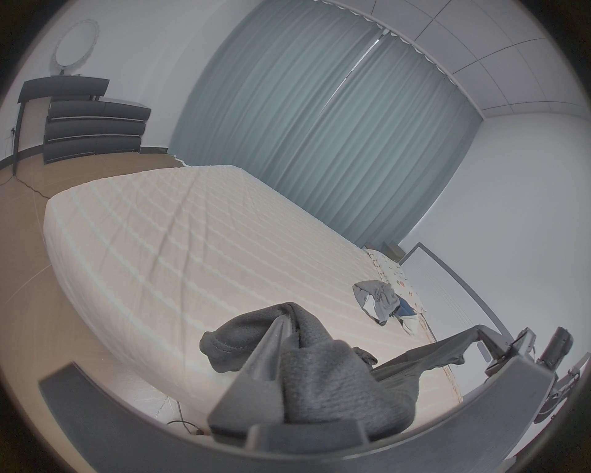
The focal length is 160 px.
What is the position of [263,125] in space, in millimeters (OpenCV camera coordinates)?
(-333, -1212, 1517)

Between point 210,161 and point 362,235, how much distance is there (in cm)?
208.3

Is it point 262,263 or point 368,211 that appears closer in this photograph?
point 262,263

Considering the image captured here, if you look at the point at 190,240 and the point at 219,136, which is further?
the point at 219,136

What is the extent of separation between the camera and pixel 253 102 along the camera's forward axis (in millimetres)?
1422

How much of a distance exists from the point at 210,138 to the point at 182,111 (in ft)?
2.125

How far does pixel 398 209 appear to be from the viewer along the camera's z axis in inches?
66.04

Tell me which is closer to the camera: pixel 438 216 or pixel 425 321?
pixel 425 321

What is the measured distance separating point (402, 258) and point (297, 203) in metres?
1.371

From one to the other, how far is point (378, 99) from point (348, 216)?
1.365 meters

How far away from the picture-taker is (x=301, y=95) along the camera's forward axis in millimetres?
1347

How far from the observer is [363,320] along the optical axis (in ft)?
1.969

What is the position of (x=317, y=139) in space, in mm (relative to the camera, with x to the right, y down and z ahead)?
(239, -1017, 1515)

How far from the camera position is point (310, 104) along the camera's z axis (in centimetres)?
137.9

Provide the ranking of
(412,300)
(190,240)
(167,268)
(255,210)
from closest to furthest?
(167,268) → (190,240) → (255,210) → (412,300)

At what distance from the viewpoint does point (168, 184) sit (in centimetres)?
54.2

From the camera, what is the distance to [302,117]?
4.732 ft

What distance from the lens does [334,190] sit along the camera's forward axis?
1.695m

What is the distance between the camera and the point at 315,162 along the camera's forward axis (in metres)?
1.610

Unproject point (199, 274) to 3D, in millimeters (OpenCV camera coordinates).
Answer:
(-240, 97, 362)

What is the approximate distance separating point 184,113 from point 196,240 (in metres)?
2.252

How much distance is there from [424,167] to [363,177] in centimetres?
79.6

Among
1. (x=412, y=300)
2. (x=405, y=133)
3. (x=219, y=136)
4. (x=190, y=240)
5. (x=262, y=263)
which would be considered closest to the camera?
(x=190, y=240)
